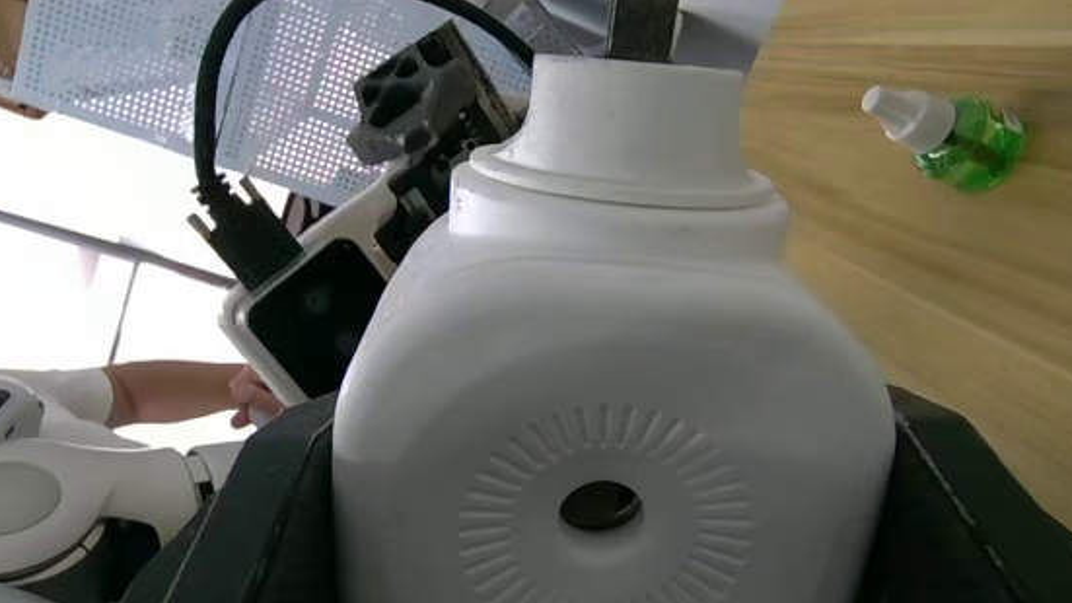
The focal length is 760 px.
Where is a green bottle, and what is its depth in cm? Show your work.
Location: (964, 141)
Edge pixels: (862, 100), (1016, 161)
Apparent size = √((1016 − 862)² + (161 − 100)²) = 166 px
Actual size ≈ 8.2 cm
Depth = focal length × actual size / apparent size = 760 × 8.2 / 166 = 37.5 cm
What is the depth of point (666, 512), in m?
0.08
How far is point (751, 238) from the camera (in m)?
0.07
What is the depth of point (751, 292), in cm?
7.0
